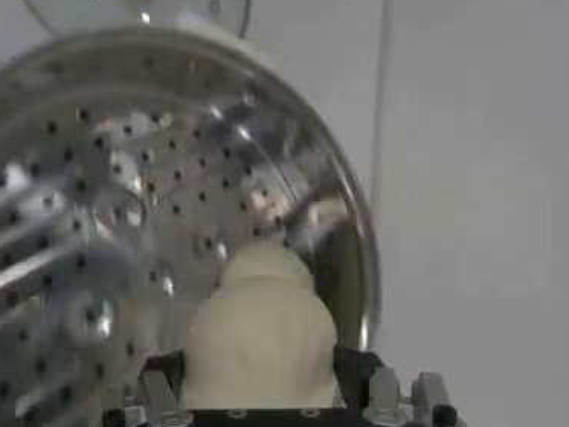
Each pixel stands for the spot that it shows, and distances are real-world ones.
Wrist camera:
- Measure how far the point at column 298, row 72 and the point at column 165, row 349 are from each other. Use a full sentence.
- As the crow flies, the point at column 298, row 72 to the point at column 165, row 349 is 43.9 cm.
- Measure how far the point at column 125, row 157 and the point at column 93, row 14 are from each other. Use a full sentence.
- As the crow flies, the point at column 125, row 157 to the point at column 93, row 14 is 25.9 cm.
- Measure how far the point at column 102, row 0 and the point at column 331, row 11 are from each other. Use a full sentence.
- As the crow flies, the point at column 102, row 0 to the point at column 331, row 11 is 32.2 cm.
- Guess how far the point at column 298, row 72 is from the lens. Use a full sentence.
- From the lens, the point at column 298, row 72 is about 66.6 cm away.
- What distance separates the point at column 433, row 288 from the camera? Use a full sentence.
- The point at column 433, row 288 appears at a camera distance of 57.5 cm.
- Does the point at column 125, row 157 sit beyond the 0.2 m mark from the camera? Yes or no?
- Yes
